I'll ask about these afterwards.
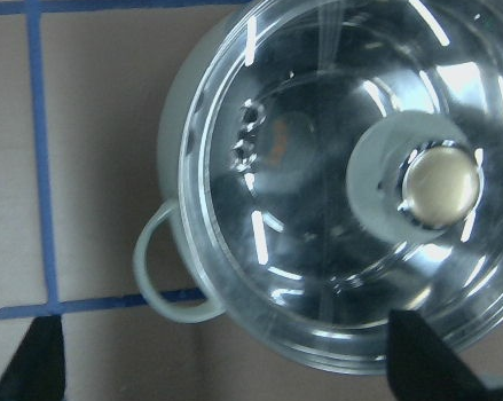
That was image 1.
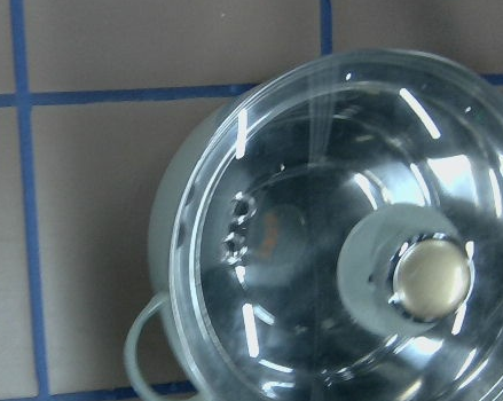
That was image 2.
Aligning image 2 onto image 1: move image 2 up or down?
up
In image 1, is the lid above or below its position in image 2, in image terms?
above
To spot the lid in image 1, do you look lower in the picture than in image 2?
no
